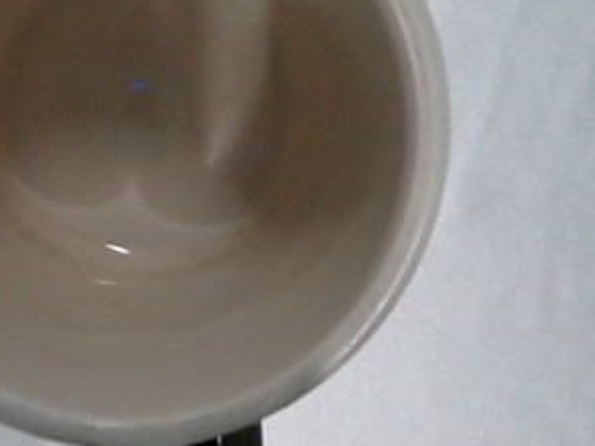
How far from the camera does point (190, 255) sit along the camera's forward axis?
18.7cm

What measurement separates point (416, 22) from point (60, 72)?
0.10m

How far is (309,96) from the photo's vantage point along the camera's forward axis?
0.604 feet

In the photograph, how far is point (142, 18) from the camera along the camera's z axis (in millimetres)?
184

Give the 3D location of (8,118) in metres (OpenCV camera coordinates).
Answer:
(-0.070, -0.025, 0.180)

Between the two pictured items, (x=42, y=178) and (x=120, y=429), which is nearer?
(x=120, y=429)

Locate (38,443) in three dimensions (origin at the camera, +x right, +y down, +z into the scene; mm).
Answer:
(-98, 83, 293)

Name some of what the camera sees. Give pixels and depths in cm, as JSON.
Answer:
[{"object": "mug", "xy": [126, 134], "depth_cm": 19.0}]

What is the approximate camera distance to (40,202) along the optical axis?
18.3cm

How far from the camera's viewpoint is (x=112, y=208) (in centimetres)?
18.9

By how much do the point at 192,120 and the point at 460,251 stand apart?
0.15 meters

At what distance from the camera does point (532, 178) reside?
30.8 centimetres

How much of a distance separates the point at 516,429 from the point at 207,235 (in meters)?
0.19

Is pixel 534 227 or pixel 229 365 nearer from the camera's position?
pixel 229 365

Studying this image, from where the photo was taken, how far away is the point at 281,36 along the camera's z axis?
0.611 feet

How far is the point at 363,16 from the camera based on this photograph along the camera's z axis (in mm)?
156

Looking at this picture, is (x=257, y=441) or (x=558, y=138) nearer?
(x=257, y=441)

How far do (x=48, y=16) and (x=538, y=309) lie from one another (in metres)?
0.22
